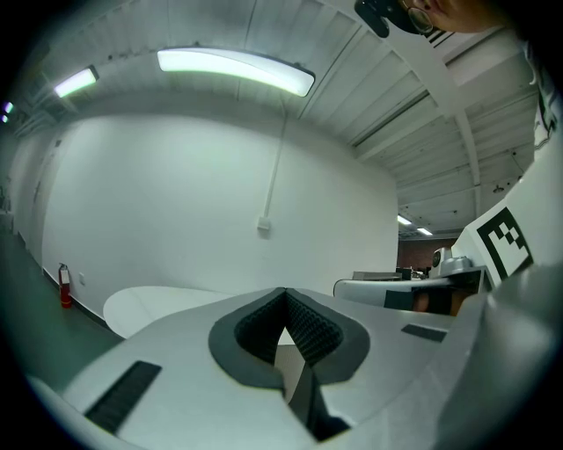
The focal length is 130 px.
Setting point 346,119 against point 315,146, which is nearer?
point 346,119

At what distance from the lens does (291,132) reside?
1.43 metres

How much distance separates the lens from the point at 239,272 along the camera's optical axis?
1044 millimetres

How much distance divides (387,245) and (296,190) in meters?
1.67

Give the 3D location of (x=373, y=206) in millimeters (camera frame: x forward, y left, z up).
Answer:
(1718, -1324, 257)

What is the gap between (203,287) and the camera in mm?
929

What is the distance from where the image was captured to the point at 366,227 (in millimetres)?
1598

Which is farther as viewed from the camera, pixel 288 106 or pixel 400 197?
pixel 400 197

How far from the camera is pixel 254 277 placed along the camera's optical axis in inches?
42.38

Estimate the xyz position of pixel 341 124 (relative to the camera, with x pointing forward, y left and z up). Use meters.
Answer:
(1.211, -0.658, 1.115)

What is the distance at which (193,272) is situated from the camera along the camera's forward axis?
921mm

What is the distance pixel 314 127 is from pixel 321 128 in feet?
0.28

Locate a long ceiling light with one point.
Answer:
(237, 70)

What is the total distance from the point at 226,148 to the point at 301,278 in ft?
4.77

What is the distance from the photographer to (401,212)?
2876 millimetres

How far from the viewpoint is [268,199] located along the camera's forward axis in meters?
1.22

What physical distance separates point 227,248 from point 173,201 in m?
0.62

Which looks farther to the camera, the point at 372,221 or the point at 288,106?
the point at 372,221
